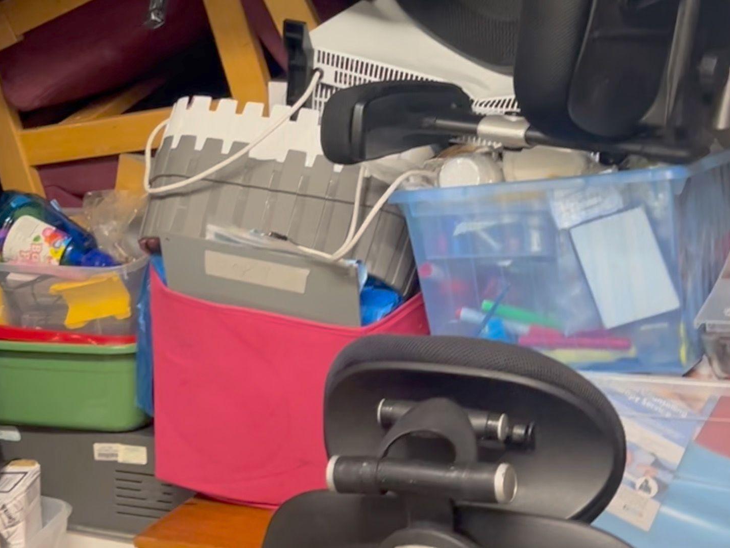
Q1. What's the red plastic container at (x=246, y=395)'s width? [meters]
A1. About 0.352 m

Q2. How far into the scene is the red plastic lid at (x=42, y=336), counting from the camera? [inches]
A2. About 81.7 in

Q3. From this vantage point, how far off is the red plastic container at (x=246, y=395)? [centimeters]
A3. About 191.7 cm

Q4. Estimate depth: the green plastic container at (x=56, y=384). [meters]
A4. About 2.083 m

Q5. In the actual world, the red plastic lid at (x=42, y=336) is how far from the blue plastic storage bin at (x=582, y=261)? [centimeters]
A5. About 82.3 cm

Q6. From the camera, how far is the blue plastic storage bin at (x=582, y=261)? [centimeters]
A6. About 171.5 cm

